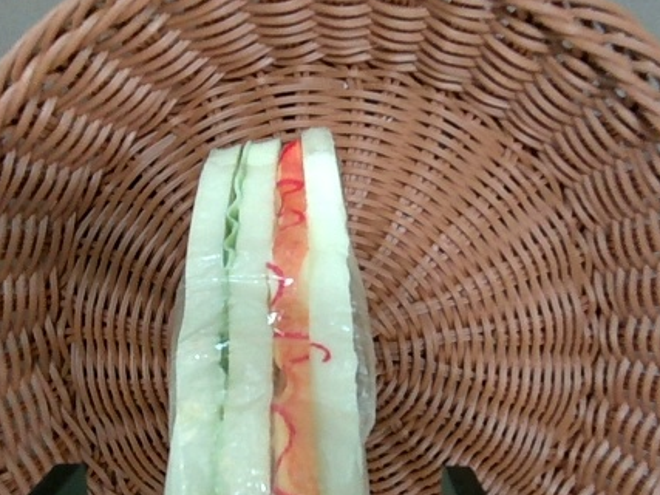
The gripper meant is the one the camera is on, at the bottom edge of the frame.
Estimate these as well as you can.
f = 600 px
How far up or down in the gripper frame must the TCP shift to be aligned with the basket at <557, 214> in metres?
up 0.067 m

Looking down the gripper's axis, how far ahead of the tips is the basket at <557, 214> in metres?
0.081 m

How far left/right must the TCP travel to sit in line with the basket at <557, 214> in metres?
right 0.107 m

